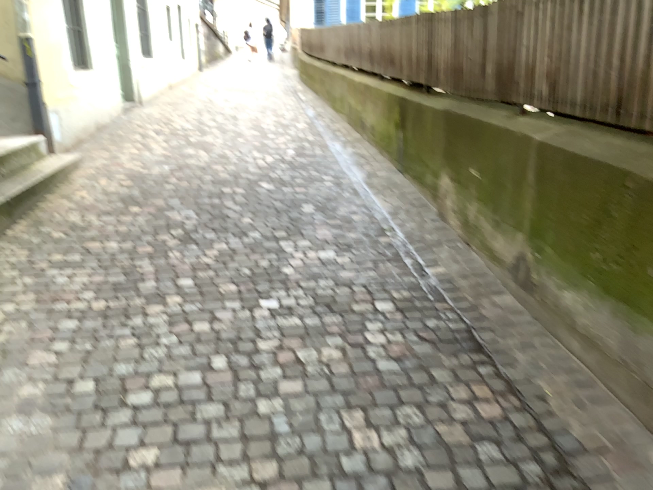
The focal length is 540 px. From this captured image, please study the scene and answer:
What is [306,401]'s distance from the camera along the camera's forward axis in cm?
211

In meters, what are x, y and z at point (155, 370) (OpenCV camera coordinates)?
(-0.69, 0.52, 2.27)

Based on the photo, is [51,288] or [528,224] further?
[51,288]

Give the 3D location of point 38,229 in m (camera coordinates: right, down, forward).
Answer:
(-1.95, -0.11, 3.76)

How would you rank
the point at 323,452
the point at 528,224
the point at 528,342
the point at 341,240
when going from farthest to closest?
the point at 341,240 > the point at 528,224 > the point at 528,342 > the point at 323,452

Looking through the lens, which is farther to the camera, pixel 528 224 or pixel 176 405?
pixel 528 224

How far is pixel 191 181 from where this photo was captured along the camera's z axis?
16.4 feet

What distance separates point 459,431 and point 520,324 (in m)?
0.87

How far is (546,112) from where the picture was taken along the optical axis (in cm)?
273

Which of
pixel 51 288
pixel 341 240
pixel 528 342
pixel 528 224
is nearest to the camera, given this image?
pixel 528 342

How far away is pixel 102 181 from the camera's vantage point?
4910 millimetres

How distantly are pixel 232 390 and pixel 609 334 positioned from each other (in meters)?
1.48

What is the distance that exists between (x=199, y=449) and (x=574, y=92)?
7.12 feet

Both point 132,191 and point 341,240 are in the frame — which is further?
point 132,191

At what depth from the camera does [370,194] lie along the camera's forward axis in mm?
4730

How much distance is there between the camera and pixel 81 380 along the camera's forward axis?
2.19 metres

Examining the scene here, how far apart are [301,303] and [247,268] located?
544 millimetres

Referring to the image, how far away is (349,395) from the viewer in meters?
2.15

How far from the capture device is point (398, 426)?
1993 millimetres

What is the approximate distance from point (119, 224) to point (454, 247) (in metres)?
2.33

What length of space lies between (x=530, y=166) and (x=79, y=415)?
2.24 metres

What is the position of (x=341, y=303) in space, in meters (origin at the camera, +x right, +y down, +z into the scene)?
(0.11, 0.31, 2.86)

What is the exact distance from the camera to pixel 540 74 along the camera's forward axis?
2.74m
